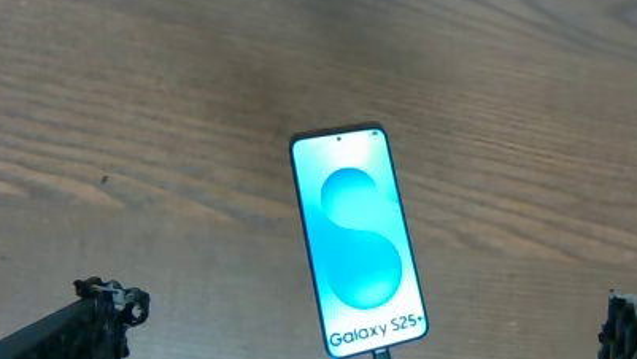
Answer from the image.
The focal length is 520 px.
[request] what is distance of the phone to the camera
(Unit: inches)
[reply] Roughly 14.3in
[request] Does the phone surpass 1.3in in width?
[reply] Yes
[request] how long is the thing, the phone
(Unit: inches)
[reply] Roughly 6.3in
